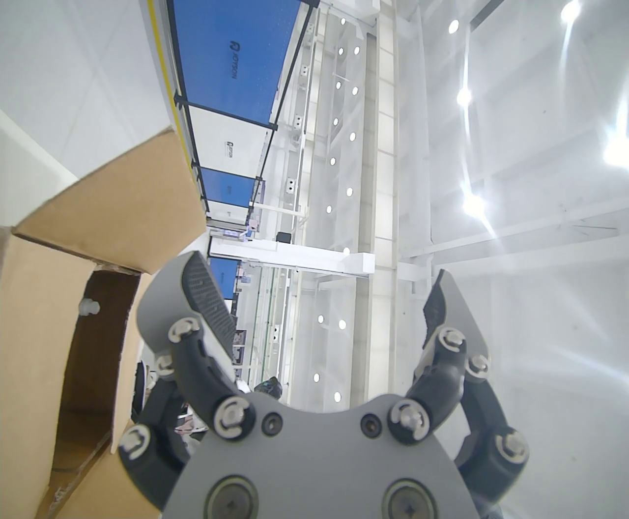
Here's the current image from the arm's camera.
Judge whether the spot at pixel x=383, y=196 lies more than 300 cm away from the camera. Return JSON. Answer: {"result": true}
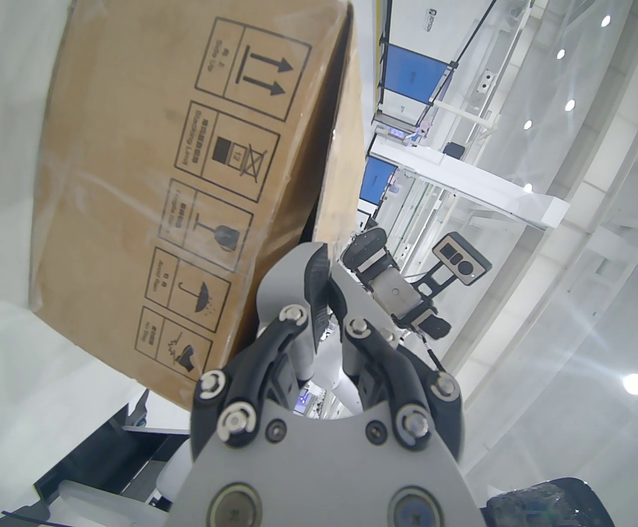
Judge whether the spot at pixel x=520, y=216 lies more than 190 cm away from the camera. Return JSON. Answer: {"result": true}
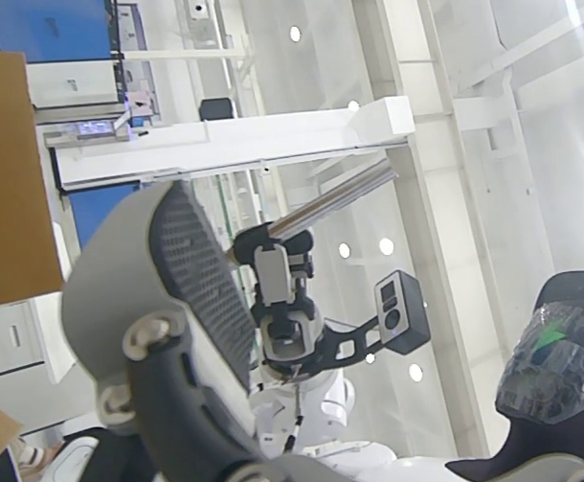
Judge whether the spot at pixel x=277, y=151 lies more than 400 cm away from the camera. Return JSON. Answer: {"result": true}
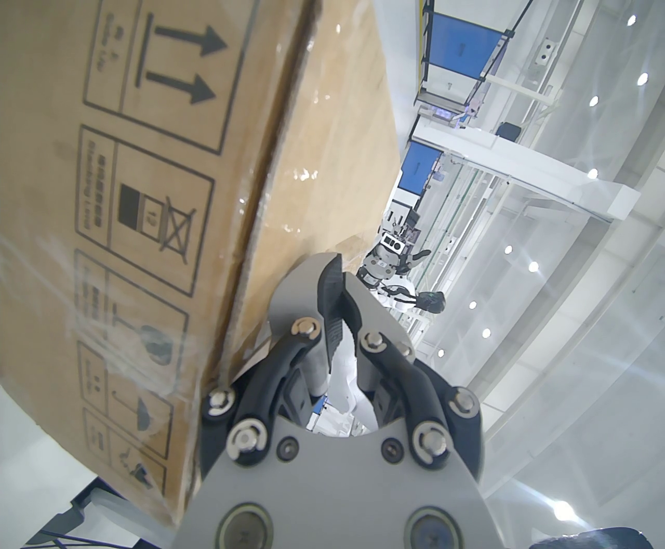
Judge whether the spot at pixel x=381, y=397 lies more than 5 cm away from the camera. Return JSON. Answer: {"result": true}
